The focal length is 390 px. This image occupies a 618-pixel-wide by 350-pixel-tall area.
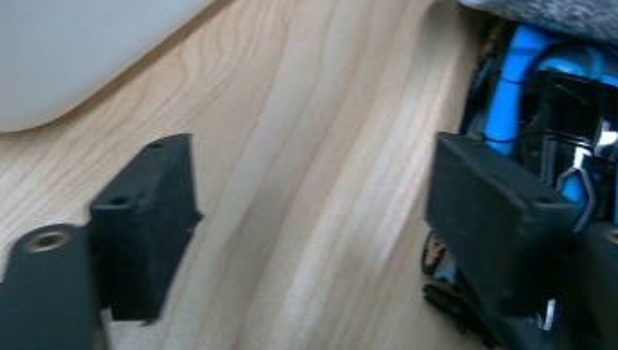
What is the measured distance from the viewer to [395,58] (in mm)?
162

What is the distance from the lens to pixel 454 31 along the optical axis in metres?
0.173

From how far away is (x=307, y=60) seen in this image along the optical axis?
15.7cm

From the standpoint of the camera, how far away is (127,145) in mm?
131

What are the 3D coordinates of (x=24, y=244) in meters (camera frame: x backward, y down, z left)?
(-0.066, 0.012, 0.050)

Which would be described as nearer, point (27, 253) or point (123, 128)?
point (27, 253)

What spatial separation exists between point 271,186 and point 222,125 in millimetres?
29

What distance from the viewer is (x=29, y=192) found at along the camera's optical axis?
11.9 centimetres

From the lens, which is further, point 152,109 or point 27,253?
point 152,109

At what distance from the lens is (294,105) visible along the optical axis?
5.75 inches

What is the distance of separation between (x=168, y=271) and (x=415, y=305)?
0.074 meters

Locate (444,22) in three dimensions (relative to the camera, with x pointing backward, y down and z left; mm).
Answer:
(-175, -67, -59)

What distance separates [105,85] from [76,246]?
3.72 inches

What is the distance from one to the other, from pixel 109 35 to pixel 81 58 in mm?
12

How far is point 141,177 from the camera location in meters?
0.077

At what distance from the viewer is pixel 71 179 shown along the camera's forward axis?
12.3 cm

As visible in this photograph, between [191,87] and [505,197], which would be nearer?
[505,197]

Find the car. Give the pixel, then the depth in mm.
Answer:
[570,136], 119 mm
